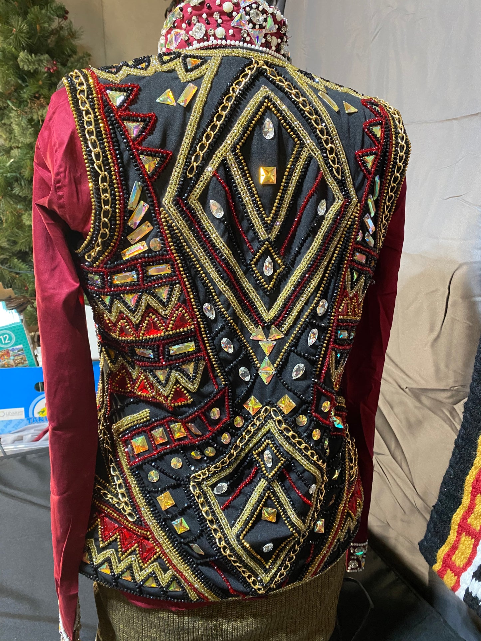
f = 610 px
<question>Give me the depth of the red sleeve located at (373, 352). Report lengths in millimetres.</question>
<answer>766 mm</answer>
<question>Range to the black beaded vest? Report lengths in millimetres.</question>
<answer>588 mm</answer>
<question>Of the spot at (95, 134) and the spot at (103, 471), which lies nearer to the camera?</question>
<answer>the spot at (95, 134)</answer>
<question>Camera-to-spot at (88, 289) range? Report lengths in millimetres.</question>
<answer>590 mm</answer>
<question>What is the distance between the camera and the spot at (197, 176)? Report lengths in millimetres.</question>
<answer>559 mm</answer>
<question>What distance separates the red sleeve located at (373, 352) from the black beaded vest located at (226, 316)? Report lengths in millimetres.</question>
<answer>257 mm</answer>
